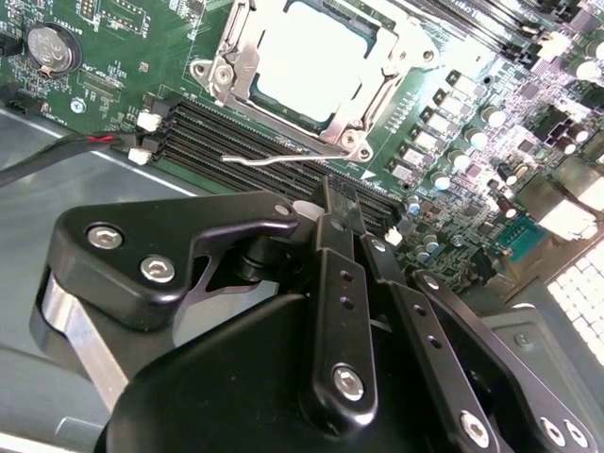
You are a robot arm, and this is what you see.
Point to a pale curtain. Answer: This image doesn't seem to have a pale curtain in it.
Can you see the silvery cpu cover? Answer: yes
